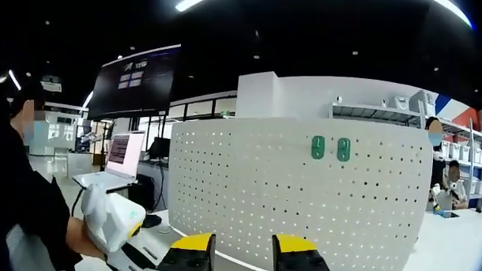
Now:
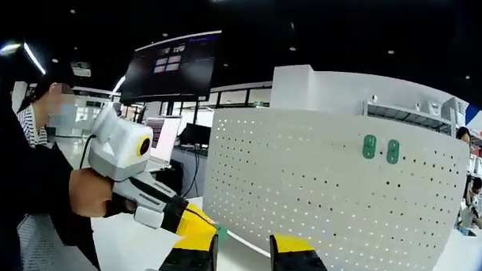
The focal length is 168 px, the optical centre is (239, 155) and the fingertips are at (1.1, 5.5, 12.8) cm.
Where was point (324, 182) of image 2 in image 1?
[287, 187]
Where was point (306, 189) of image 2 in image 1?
[270, 195]
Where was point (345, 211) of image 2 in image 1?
[312, 214]
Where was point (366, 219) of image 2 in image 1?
[335, 219]
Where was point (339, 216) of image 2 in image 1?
[306, 219]
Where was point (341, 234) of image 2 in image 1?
[311, 236]
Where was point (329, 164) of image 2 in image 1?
[293, 169]
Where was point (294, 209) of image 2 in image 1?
[260, 216]
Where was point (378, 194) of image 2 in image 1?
[345, 194]
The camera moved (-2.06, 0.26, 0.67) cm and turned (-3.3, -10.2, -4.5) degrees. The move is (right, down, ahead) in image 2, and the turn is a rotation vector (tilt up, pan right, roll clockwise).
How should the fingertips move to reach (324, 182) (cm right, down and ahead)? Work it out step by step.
In image 1: (287, 187)
Lens distortion: small
Corrected for the turn = (287, 187) rotated by (3.3, 10.2, 4.5) degrees = (318, 184)
Disparity in x = 318 - 324 = -6 px, too small to triangulate
Depth by eye ~ 30.1 cm
Right of the camera ~ 16.8 cm
Down from the camera ~ 5.3 cm
Offset = (right, down, depth) - fingertips = (16.8, 5.3, 30.1) - (1.1, 5.5, 12.8) = (15.7, -0.2, 17.3) cm
If I closed now, would that point be between the fingertips? no
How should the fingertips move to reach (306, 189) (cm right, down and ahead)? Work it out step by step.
In image 1: (270, 195)
Lens distortion: small
Corrected for the turn = (270, 195) rotated by (3.3, 10.2, 4.5) degrees = (299, 190)
Disparity in x = 299 - 306 = -7 px, too small to triangulate
Depth by eye ~ 32.5 cm
Right of the camera ~ 14.0 cm
Down from the camera ~ 7.0 cm
Offset = (right, down, depth) - fingertips = (14.0, 7.0, 32.5) - (1.1, 5.5, 12.8) = (12.9, 1.5, 19.7) cm
If I closed now, would that point be between the fingertips? no
